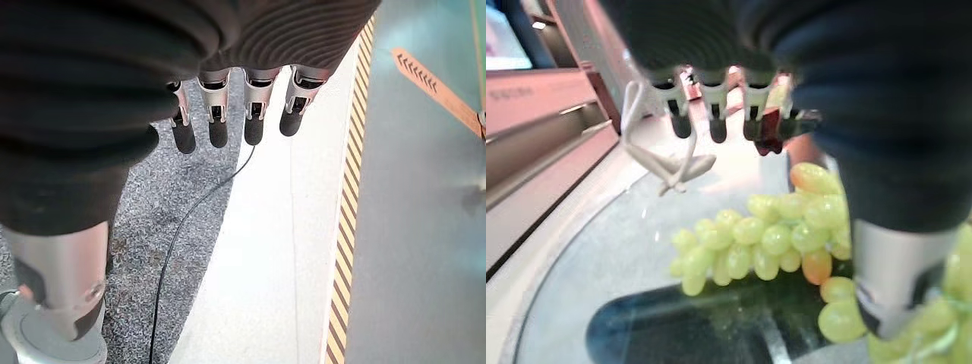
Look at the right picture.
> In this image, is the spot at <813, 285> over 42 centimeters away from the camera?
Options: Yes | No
No
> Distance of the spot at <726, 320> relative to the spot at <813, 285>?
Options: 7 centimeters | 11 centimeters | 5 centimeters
7 centimeters
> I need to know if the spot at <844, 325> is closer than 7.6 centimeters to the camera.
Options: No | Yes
No
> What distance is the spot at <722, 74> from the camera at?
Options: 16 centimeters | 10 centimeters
10 centimeters
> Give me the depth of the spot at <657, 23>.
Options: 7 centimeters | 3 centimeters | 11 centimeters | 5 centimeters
7 centimeters
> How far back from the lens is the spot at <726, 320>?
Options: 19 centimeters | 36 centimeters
19 centimeters
